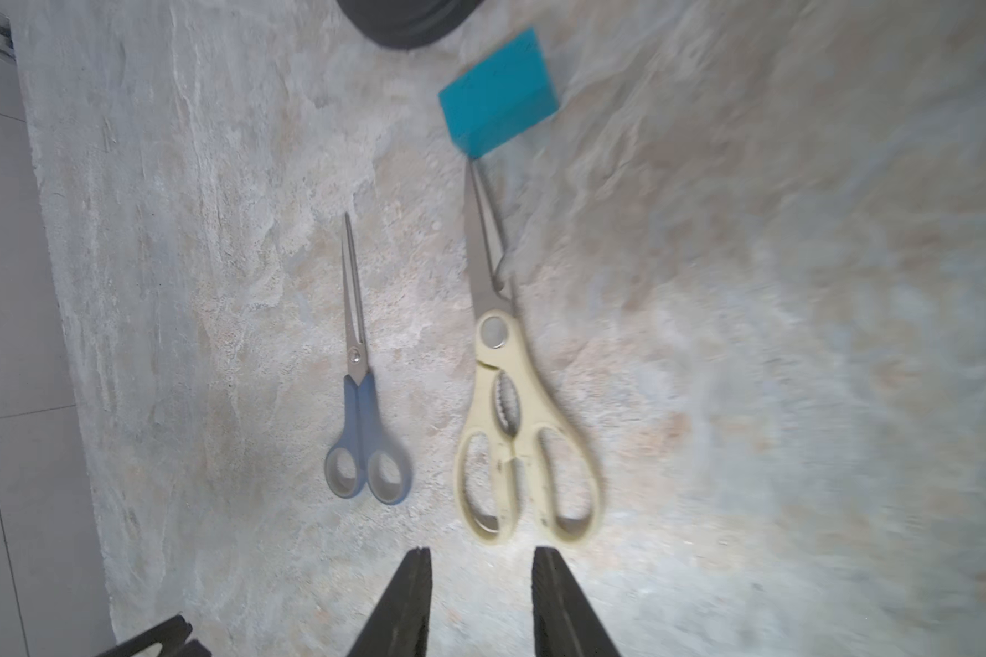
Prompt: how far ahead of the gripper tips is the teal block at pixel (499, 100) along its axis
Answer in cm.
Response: 13.7 cm in the pointing direction.

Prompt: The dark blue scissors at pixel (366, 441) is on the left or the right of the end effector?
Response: The answer is left.

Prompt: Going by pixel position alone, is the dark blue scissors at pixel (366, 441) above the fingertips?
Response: Yes.

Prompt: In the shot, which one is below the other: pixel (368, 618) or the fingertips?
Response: In the shot, pixel (368, 618) is below the fingertips.

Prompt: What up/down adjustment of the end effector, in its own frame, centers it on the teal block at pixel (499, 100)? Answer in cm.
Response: You'd move 10.5 cm up.

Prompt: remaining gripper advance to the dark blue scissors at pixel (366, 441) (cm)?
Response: Roughly 13.8 cm.

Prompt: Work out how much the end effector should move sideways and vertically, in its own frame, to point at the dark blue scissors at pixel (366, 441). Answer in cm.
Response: Go 8.3 cm left and 8.2 cm down.

